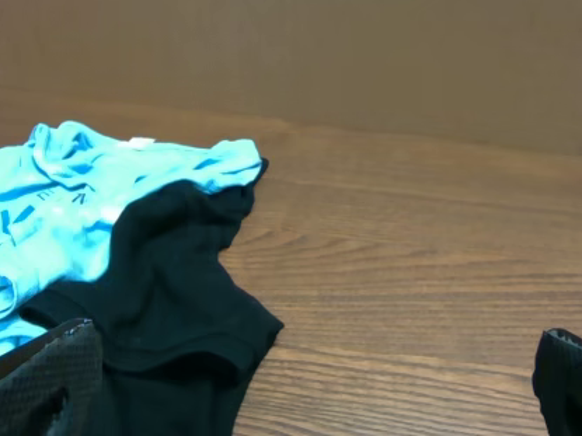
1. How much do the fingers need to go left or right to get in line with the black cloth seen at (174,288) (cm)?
9.8cm left
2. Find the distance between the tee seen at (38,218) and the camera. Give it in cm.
33.2cm
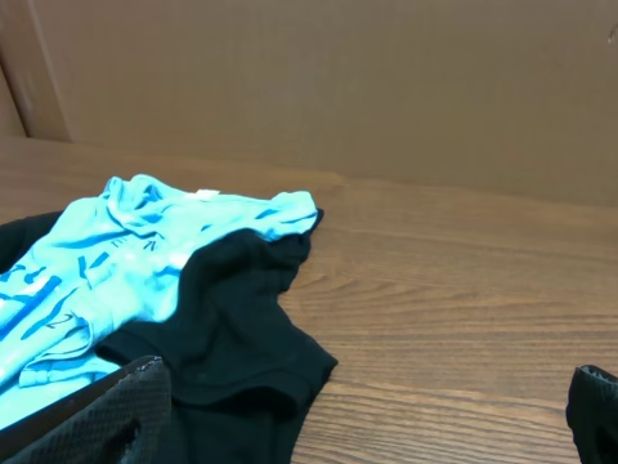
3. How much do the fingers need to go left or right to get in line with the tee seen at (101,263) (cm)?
22.0cm left
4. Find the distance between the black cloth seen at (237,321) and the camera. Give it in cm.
30.8cm
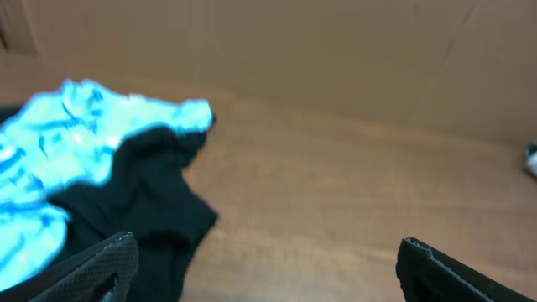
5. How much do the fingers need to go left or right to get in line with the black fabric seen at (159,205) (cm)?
11.2cm left
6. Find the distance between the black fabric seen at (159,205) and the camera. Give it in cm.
27.9cm
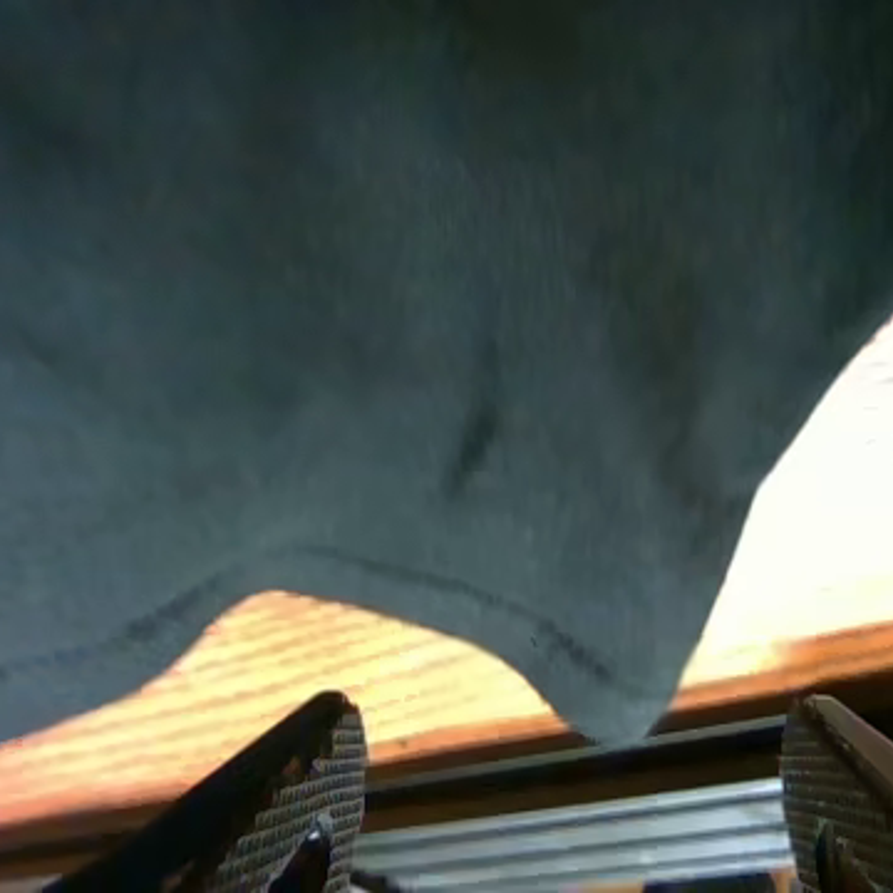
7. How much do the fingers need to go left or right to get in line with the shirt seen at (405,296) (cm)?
2.1cm left
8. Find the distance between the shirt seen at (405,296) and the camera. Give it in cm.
10.2cm
